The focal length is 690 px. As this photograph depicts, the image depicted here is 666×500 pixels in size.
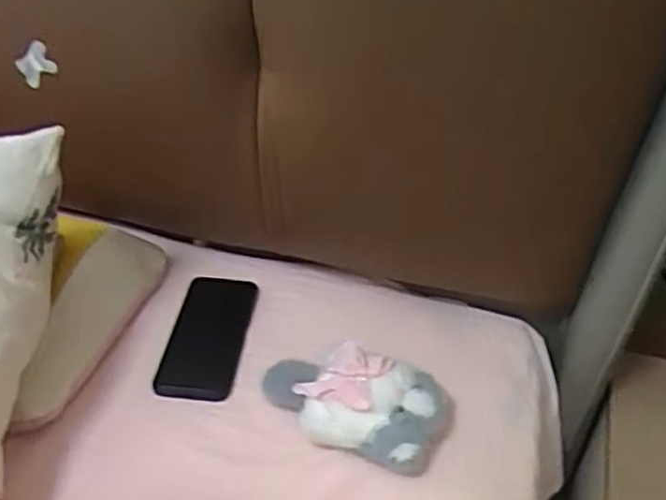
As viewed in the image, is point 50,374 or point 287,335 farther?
point 287,335

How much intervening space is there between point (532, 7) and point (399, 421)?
369mm

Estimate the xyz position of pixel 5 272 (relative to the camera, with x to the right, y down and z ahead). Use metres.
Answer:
(-0.273, 0.018, 0.577)

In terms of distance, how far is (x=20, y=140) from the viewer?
23.59 inches

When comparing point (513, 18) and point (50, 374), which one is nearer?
point (513, 18)

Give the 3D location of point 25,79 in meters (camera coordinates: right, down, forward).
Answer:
(-0.309, -0.171, 0.701)

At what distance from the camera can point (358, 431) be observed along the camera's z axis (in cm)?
62.5

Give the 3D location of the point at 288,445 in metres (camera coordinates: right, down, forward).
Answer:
(-0.042, 0.183, 0.644)

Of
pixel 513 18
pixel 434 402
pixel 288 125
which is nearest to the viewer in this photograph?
pixel 513 18

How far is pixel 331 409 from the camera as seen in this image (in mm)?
631

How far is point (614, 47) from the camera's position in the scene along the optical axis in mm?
537

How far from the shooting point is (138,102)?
0.65 m

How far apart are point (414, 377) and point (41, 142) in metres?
0.39

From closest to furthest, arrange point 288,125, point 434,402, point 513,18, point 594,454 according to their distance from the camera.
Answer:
1. point 513,18
2. point 288,125
3. point 434,402
4. point 594,454

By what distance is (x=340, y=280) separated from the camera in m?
0.82

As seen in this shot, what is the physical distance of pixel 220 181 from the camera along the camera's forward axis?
73.4cm

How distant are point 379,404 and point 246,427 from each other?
0.451 ft

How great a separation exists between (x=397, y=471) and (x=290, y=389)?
0.13 meters

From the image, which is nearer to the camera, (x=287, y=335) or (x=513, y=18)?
(x=513, y=18)

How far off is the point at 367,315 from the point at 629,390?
1.044ft

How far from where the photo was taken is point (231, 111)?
589mm

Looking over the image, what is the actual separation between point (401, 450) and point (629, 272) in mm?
282

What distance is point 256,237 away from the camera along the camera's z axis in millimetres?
813
